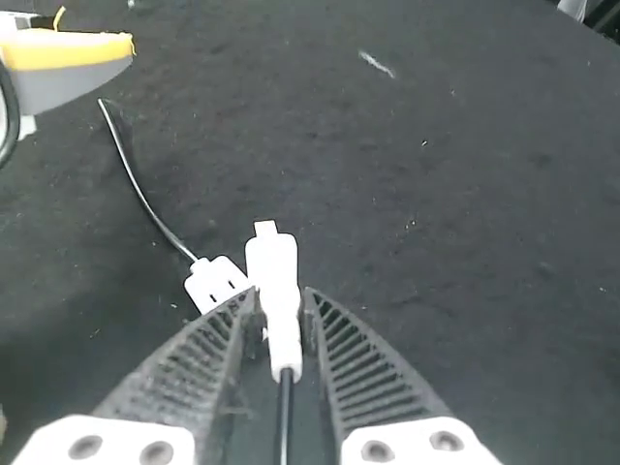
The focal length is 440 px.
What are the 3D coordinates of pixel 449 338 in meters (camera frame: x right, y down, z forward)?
(0.081, 0.063, 0.246)

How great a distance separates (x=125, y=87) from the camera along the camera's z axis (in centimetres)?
28.7

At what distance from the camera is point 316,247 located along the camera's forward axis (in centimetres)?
26.0

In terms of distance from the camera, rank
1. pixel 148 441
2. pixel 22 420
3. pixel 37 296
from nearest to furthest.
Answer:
1. pixel 148 441
2. pixel 22 420
3. pixel 37 296

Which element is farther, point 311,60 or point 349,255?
point 311,60

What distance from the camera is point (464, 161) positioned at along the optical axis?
0.950ft

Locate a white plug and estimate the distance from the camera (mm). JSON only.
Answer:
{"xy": [271, 266], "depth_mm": 130}

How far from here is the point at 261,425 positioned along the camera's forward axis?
21.9 centimetres

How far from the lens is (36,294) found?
0.236m

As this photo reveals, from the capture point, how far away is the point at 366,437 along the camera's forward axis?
2.91 inches

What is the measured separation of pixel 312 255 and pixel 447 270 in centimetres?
8.0

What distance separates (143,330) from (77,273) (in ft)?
0.163

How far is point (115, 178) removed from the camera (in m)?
0.264

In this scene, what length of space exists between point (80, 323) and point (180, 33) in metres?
0.201

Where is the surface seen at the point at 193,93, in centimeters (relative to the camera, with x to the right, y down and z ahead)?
(-7.3, -8.7, 29.0)

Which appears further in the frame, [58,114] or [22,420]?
[58,114]

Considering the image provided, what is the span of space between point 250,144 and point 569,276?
211mm

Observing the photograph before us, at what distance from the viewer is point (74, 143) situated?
0.270 metres
